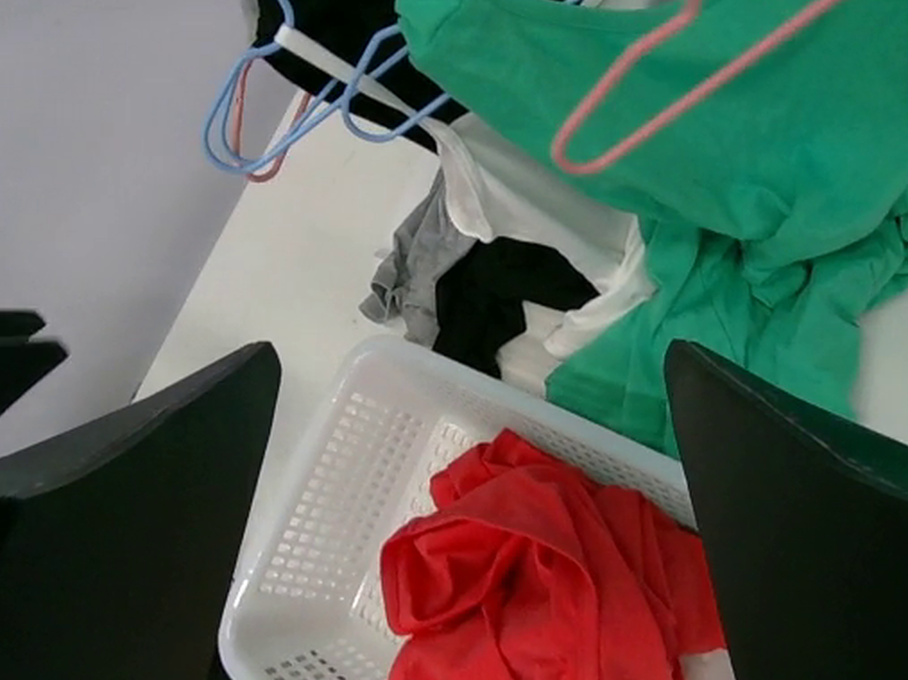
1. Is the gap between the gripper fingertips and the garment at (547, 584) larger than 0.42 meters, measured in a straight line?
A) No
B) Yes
A
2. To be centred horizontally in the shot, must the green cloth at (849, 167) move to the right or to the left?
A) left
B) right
A
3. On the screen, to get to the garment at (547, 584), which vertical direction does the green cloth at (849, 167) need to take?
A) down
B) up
A
